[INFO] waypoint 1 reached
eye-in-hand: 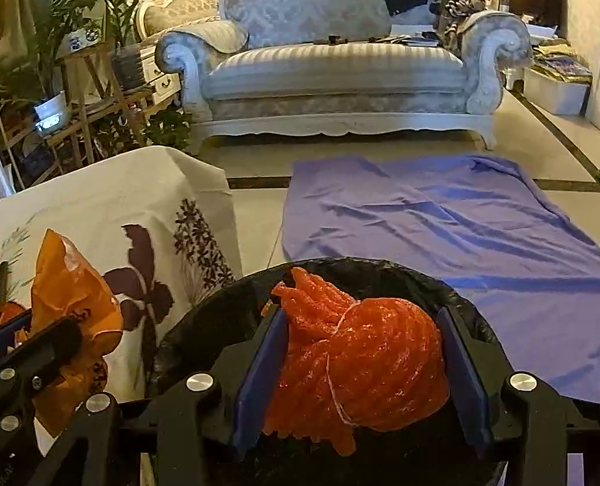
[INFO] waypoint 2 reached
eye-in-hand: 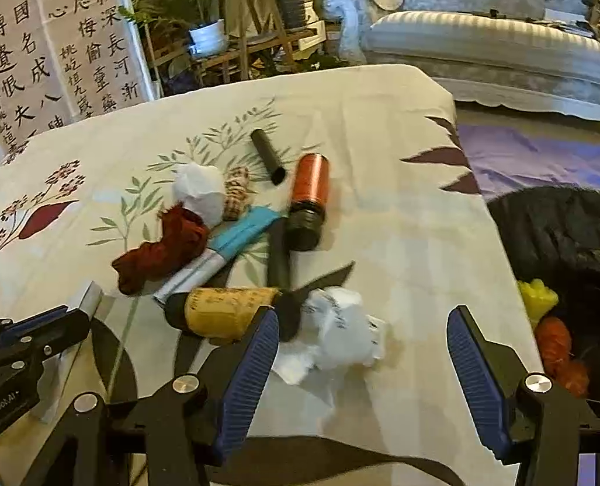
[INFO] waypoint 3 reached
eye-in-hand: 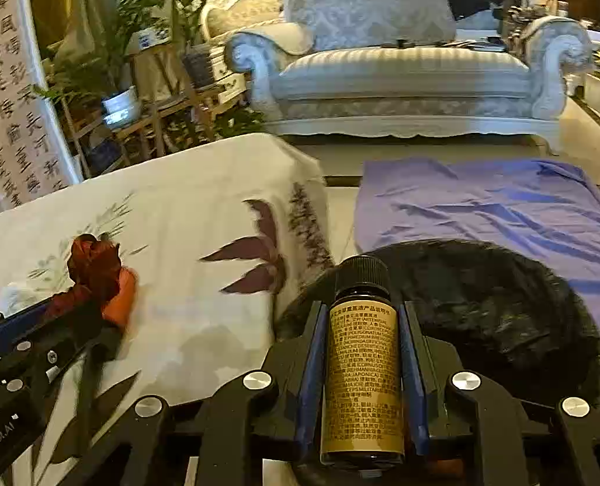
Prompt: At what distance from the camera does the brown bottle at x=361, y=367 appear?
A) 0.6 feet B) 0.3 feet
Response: B

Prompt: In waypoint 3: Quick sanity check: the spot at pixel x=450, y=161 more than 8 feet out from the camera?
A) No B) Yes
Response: A

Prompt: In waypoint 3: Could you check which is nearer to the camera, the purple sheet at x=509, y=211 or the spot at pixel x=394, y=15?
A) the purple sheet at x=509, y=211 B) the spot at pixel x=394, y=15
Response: A

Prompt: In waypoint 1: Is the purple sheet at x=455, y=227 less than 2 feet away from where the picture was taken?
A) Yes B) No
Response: B

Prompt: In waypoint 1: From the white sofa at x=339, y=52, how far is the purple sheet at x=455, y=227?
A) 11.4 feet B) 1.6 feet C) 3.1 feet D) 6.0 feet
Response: C

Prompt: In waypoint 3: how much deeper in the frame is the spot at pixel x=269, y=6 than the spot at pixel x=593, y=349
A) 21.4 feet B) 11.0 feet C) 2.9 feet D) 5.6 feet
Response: B

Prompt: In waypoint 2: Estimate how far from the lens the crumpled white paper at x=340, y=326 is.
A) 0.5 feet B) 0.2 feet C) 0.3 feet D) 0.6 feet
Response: A

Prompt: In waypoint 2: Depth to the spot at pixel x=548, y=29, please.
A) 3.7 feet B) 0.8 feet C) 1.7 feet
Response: A

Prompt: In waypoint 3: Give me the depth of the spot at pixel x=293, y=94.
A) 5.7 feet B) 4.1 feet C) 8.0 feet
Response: A

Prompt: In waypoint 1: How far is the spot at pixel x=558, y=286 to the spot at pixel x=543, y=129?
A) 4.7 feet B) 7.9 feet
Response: A

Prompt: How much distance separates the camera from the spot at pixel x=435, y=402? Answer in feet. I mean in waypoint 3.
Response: 0.2 feet

